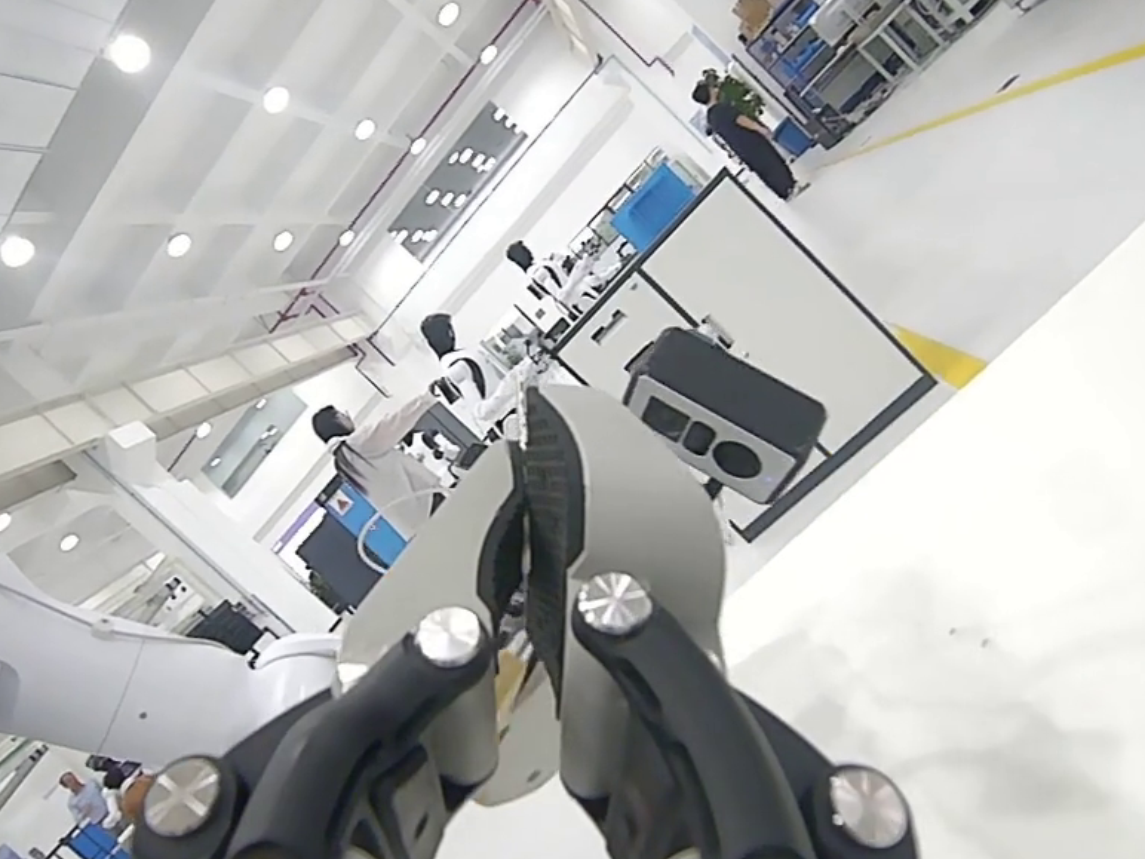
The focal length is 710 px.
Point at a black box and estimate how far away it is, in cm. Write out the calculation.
Location: (727, 413)
Opposite edges: (626, 366), (801, 469)
Span in the image = √((801 − 626)² + (469 − 366)²) = 203 px
Physical span ≈ 6.8 cm
Distance = focal length × physical span ÷ span in the image = 710 × 6.8 ÷ 203 = 23.8 cm
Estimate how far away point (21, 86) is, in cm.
308.8
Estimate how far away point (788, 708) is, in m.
0.43
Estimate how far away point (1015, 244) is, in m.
2.25
